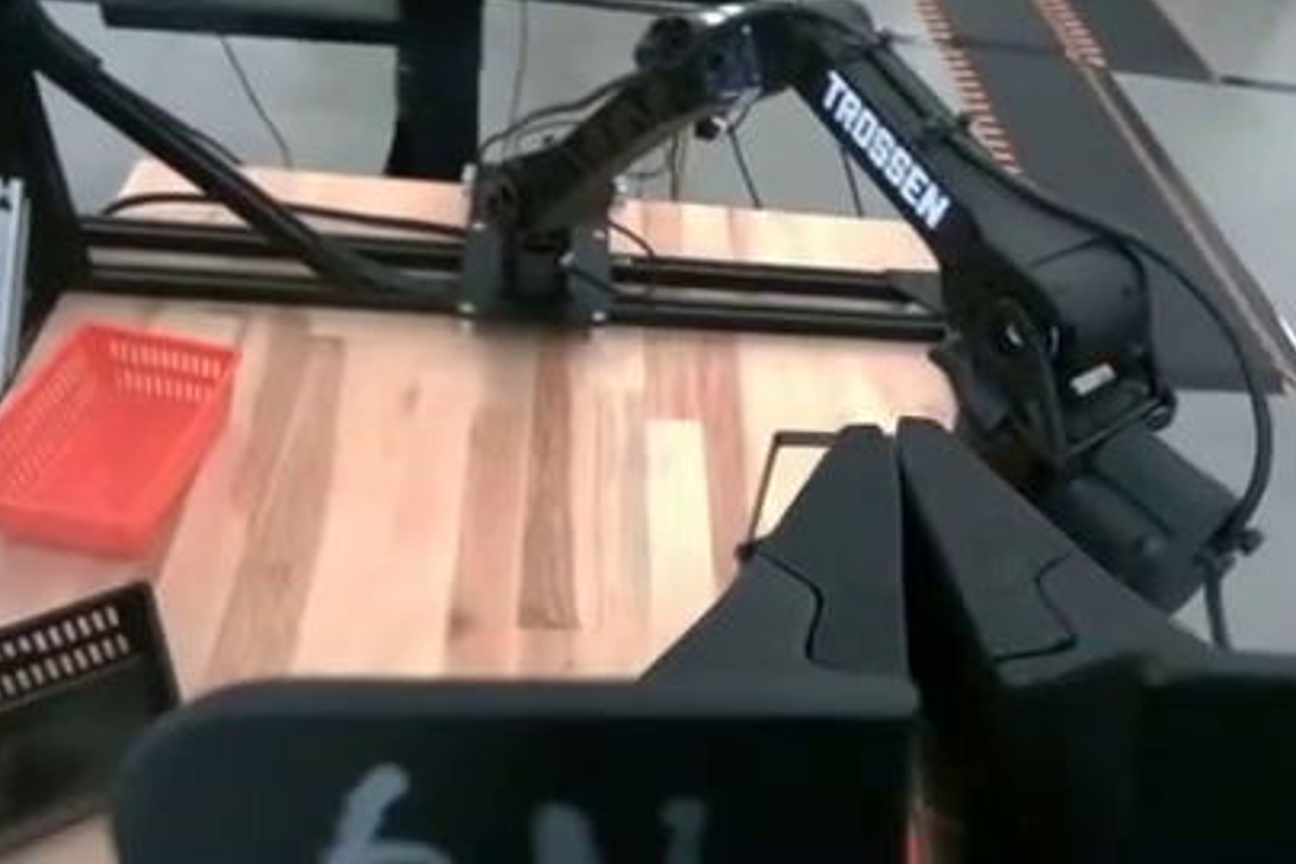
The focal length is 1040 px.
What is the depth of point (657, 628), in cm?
68.7
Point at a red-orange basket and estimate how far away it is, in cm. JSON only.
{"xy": [78, 465], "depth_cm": 68.7}
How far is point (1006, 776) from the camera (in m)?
0.063
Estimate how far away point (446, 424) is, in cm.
78.2
